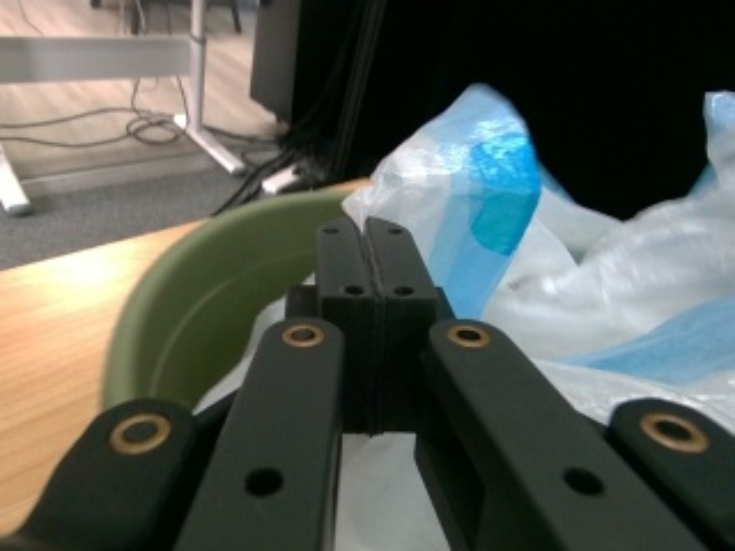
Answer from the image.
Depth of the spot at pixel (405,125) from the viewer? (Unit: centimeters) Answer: 167.4 cm
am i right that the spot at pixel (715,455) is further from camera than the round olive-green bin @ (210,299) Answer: no
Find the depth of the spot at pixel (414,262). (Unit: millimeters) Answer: 99 mm
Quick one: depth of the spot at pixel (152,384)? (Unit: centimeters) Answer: 16.4 cm
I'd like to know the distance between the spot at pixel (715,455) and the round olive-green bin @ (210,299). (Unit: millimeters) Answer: 185 mm
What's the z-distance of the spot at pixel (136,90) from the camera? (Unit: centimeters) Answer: 218.3 cm
